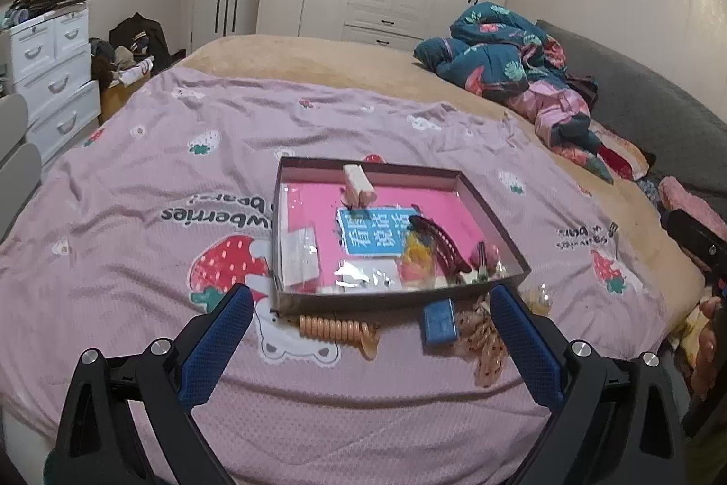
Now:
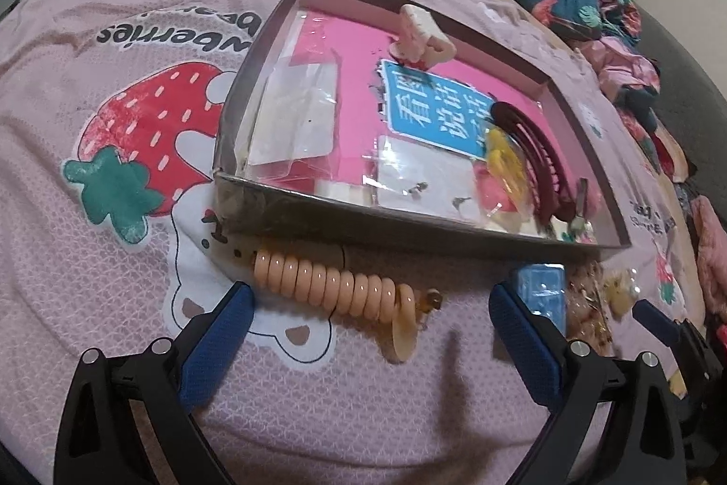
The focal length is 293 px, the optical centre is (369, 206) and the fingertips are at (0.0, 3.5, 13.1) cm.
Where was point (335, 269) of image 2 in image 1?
[332, 320]
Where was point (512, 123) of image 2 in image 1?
[424, 225]
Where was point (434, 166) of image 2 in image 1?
[372, 268]
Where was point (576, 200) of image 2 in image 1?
[471, 258]
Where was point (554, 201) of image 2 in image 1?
[452, 265]
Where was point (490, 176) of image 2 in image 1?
[407, 263]
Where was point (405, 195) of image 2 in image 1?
[358, 286]
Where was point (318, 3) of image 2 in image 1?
[293, 175]
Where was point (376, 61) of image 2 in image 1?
[334, 211]
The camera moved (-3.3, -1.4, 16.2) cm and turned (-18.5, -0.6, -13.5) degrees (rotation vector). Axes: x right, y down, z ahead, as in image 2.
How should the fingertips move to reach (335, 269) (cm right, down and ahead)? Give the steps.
In image 1: (332, 320)
Lens distortion: too large to triangulate
Depth ≈ 10.8 cm
Right of the camera = (x - centre x) × depth / focal length = (335 - 369) × 10.8 / 293 = -1.3 cm
Down from the camera = (y - centre y) × depth / focal length = (269 - 206) × 10.8 / 293 = 2.3 cm
Offset = (right, down, depth) - fingertips = (-1.3, 2.3, 10.8) - (0.0, 3.5, 13.1) = (-1.3, -1.2, -2.3) cm
If I closed now, would that point be between the fingertips? maybe
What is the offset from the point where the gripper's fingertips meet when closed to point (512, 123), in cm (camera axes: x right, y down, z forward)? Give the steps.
In image 1: (424, 225)
Lens distortion: too large to triangulate
Depth ≈ 20.5 cm
Right of the camera ≈ 11.3 cm
Down from the camera ≈ -6.6 cm
Offset = (right, down, depth) - fingertips = (11.3, -6.6, 20.5) - (0.0, 3.5, 13.1) = (11.3, -10.1, 7.4) cm
If I closed now, would that point be between the fingertips? no
